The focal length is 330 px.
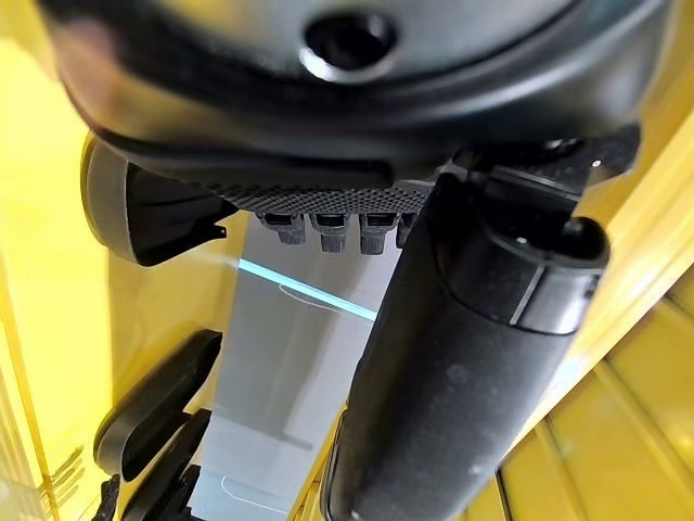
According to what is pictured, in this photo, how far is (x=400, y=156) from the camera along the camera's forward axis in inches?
2.38

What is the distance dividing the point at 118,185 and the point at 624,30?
1.098 ft

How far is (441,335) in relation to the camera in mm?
62

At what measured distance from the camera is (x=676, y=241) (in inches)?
6.28

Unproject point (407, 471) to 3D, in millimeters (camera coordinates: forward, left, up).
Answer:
(80, -11, -48)

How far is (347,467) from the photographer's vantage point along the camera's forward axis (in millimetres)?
91

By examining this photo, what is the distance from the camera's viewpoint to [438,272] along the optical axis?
6.0 centimetres

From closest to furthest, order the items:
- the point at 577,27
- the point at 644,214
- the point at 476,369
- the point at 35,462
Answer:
1. the point at 577,27
2. the point at 476,369
3. the point at 644,214
4. the point at 35,462

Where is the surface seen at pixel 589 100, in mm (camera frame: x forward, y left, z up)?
(49, -35, 27)

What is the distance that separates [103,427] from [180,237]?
302mm

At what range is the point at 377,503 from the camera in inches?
3.42

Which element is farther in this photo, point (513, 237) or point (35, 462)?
point (35, 462)

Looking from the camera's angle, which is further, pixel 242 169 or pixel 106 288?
pixel 106 288

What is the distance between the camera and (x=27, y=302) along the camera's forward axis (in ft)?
0.880

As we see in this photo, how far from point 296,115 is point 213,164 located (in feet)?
0.069

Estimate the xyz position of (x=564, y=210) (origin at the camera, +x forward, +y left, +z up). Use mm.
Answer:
(56, -35, 11)

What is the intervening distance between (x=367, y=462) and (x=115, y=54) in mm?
98

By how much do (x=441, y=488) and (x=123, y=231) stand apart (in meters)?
0.327

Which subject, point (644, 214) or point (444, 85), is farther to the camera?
point (644, 214)

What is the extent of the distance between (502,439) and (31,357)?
1.319ft

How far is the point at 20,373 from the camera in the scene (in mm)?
288

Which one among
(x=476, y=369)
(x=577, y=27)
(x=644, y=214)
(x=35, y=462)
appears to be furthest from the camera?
(x=35, y=462)

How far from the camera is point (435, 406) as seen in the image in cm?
6.9
